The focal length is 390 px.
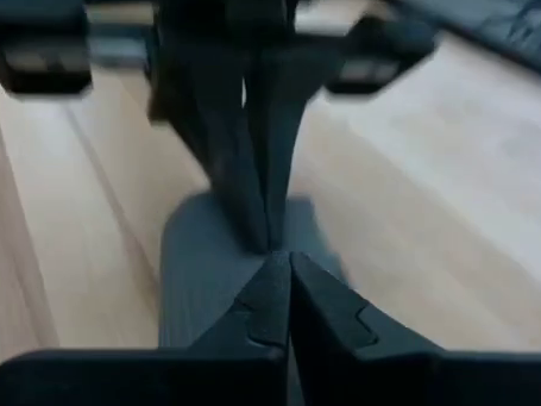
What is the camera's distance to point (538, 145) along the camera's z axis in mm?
364

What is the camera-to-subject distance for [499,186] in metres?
0.304

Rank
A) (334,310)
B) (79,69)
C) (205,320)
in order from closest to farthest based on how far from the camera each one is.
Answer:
(334,310) → (205,320) → (79,69)

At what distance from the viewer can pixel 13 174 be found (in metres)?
0.226

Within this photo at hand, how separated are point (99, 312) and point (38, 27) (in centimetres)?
11.8

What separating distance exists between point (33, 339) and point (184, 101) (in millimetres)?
119

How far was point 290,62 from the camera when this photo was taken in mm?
161

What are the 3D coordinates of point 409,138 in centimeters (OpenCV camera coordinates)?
(11.8, -5.5, 33.4)

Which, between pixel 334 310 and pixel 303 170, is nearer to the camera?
pixel 334 310

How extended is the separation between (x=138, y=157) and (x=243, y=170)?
0.127 metres

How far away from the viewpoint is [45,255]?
7.47 inches

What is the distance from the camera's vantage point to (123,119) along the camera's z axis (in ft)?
0.933

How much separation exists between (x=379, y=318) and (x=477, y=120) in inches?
14.75

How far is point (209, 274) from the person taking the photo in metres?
0.147

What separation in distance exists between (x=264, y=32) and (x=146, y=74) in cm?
5.3

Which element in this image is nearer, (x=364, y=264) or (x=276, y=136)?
(x=276, y=136)

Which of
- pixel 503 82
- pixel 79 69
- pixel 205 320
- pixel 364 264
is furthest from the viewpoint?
pixel 503 82

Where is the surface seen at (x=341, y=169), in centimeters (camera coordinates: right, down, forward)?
(5.2, -2.4, 28.5)

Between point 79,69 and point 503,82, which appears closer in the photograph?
point 79,69

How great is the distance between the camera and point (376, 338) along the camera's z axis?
0.062 metres

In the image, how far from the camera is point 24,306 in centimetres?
16.8

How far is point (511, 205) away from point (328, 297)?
0.267 m

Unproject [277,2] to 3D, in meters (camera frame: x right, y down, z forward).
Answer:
(0.003, -0.084, 0.161)
